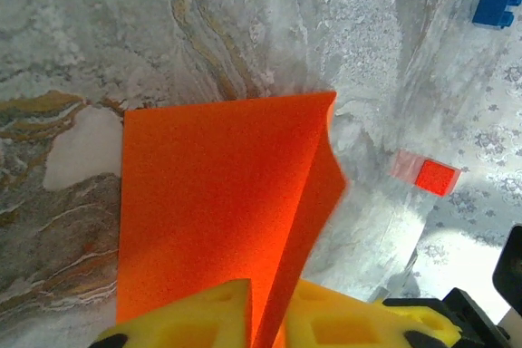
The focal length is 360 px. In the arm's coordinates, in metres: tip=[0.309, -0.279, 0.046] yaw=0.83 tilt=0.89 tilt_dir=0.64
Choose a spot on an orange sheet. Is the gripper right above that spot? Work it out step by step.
Orange sheet: at (234, 184)
Spot straight below the gripper: (191, 245)
Error right in the image ≈ 0.018 m
Error up in the image ≈ 0.013 m
Image right, in the arm's axes = (cos(yaw), sin(yaw)) = (cos(0.83), sin(0.83)) = (0.675, 0.738)
Image up, in the arm's axes = (-sin(yaw), cos(yaw)) = (-0.738, 0.675)
Move = error right * image right + error up * image up = 0.018 * (0.675, 0.738) + 0.013 * (-0.738, 0.675) = (0.003, 0.022) m
Target = tip + move = (0.309, -0.279) + (0.003, 0.022) = (0.312, -0.257) m
Distance to move = sqrt(0.003^2 + 0.022^2) = 0.022 m
Lined up (within 0.02 m)? 0.022 >= 0.02, so no
